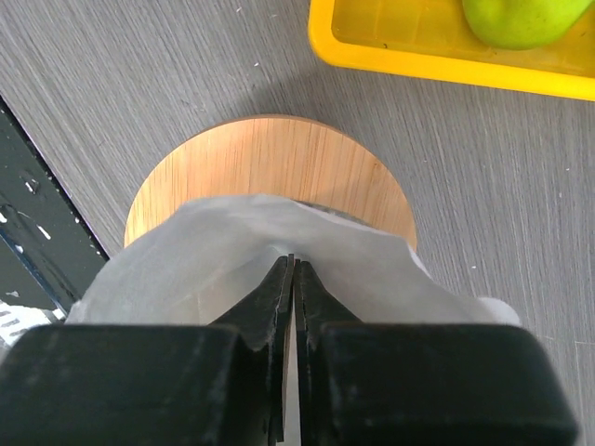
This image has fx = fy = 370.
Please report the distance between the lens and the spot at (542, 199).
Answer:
30.2 centimeters
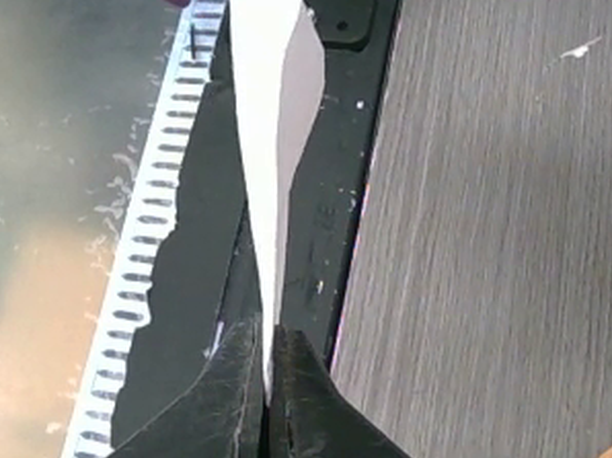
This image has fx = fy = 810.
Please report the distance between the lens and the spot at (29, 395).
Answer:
42.6 centimeters
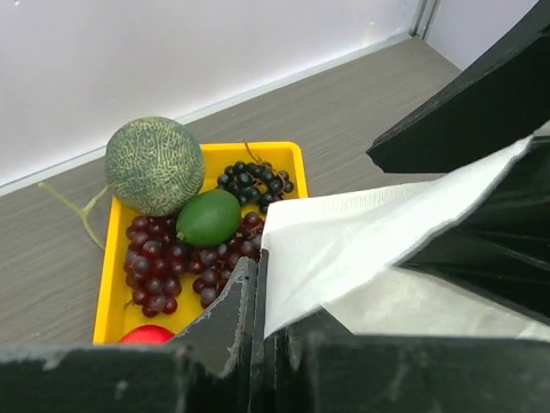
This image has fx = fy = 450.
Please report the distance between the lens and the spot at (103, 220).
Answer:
61.3 centimeters
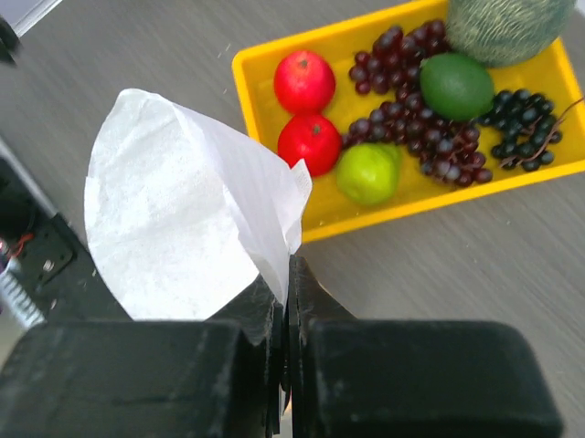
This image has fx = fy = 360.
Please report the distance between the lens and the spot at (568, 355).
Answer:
42.1 centimeters
